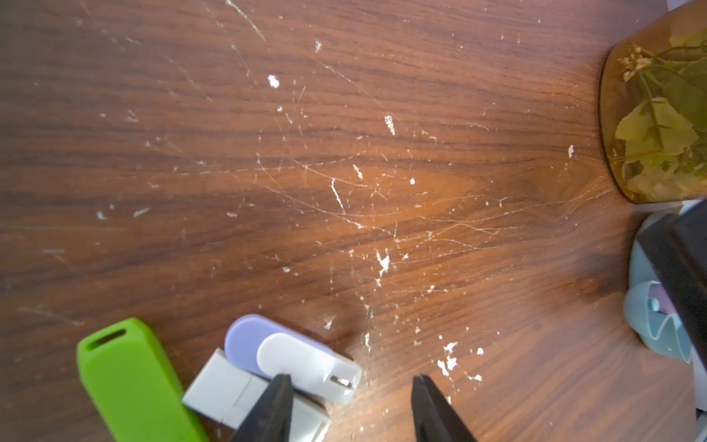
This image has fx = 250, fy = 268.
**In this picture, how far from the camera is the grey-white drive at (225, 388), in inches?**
3.5 inches.

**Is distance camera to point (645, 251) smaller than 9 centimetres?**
No.

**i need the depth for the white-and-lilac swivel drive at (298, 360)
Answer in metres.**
0.099 metres.

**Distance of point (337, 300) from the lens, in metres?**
0.116 metres.

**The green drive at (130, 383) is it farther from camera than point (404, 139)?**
No.

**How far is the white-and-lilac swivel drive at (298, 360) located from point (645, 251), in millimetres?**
271 millimetres.

